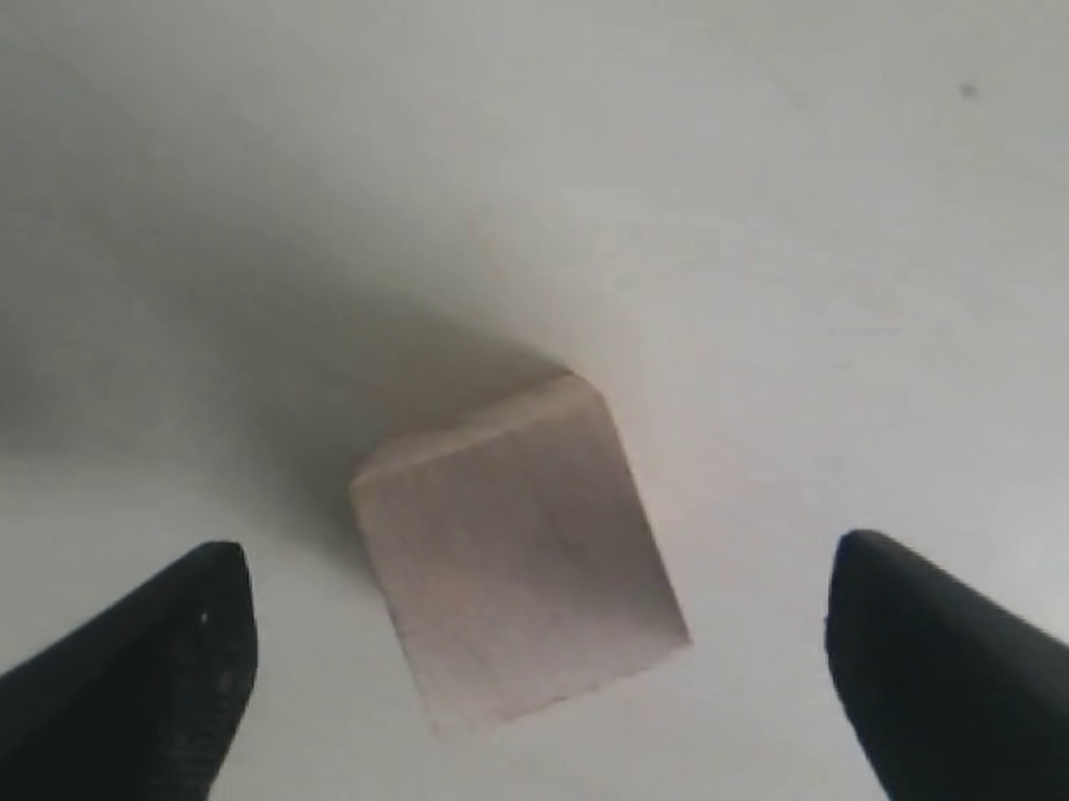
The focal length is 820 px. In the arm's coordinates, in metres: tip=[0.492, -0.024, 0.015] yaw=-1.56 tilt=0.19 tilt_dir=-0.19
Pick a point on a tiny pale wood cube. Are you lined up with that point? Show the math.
Tiny pale wood cube: at (518, 559)
Going straight down, the gripper lands at: (541, 600)
Gap right in the image ≈ -0.004 m
Gap up in the image ≈ 0.007 m
Image right, in the arm's axes = (cos(yaw), sin(yaw)) = (cos(-1.56), sin(-1.56)) = (0.011, -1.000)
Image up, in the arm's axes = (-sin(yaw), cos(yaw)) = (1.000, 0.011)
Move = gap right × image right + gap up × image up = -0.004 × (0.011, -1.000) + 0.007 × (1.000, 0.011) = (0.007, 0.004) m
New position = tip + move = (0.492, -0.024) + (0.007, 0.004) = (0.499, -0.020) m
Distance to move = √(0.007² + 0.004²) = 0.008 m
Lined up (within 0.02 m)? 0.008 < 0.02, so yes
